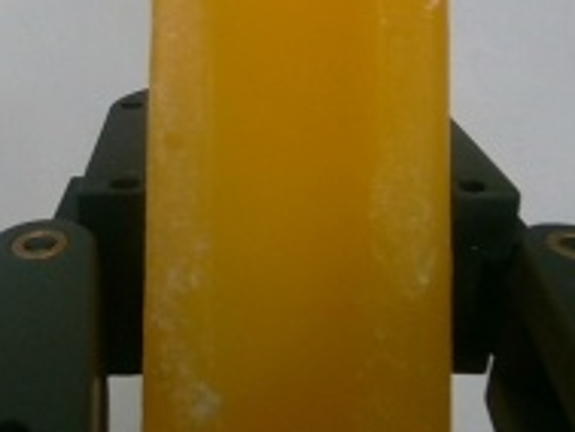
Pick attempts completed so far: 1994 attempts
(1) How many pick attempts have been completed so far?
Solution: So far, 1994 pick attempts have been completed.
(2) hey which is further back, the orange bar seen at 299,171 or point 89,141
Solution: point 89,141
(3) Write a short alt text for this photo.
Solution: A glossy yellow-orange bar with whitish scuffs stands in front of a dark robot gripper against a pale background.
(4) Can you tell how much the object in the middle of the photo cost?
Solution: No, its price can't be told from the photo.
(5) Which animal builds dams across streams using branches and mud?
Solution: The beaver
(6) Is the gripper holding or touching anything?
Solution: It's hard to be sure of contact, but a long yellow-orange bar is right in front of the gripper, between its dark fingers.
